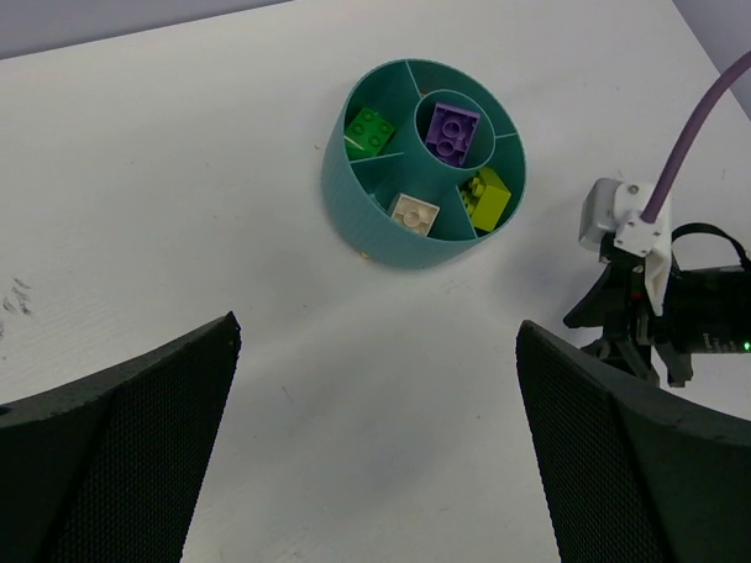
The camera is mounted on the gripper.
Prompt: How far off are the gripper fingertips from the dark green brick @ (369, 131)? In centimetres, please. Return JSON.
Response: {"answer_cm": 27}

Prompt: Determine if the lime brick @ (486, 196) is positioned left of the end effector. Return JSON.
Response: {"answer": false}

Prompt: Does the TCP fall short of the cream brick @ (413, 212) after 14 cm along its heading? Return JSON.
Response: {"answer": true}

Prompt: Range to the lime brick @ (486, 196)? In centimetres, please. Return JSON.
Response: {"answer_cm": 34}

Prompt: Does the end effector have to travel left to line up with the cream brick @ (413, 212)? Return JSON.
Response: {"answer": false}

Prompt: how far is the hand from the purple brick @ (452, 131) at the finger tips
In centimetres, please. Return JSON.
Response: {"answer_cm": 23}

